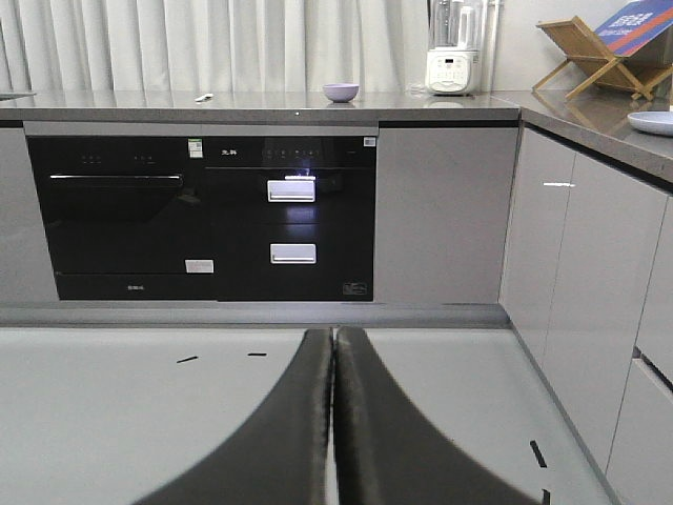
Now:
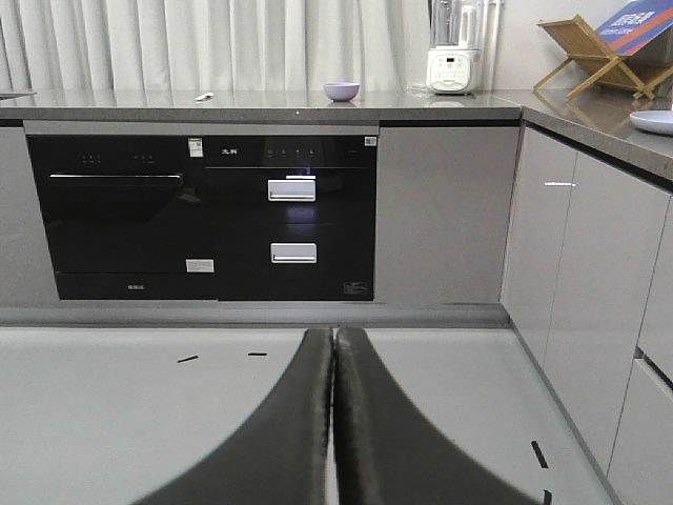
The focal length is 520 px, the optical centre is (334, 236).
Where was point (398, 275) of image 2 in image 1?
[397, 275]
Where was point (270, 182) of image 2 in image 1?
[270, 183]
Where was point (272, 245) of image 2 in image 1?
[272, 246]
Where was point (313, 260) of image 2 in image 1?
[313, 260]
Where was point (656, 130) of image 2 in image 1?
[654, 131]
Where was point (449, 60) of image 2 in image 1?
[448, 61]
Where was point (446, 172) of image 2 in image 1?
[445, 172]
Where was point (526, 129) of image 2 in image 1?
[524, 130]
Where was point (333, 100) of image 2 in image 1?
[333, 101]
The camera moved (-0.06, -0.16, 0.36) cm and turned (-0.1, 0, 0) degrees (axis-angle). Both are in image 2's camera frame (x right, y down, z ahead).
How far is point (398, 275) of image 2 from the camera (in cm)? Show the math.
In image 1: (397, 275)
Lens distortion: small
Without the rotation = (397, 275) rotated by (0.1, 0, 0) degrees = (397, 274)
Shift in x = 397 - 398 = -1 px, too small to triangulate
Depth by eye ≈ 189.4 cm
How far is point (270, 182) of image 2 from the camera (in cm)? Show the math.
In image 1: (270, 183)
Lens distortion: small
Without the rotation = (270, 183) rotated by (0.1, 0, 0) degrees = (270, 182)
Shift in x = 270 - 270 = 0 px, too small to triangulate
Depth by eye ≈ 178.2 cm
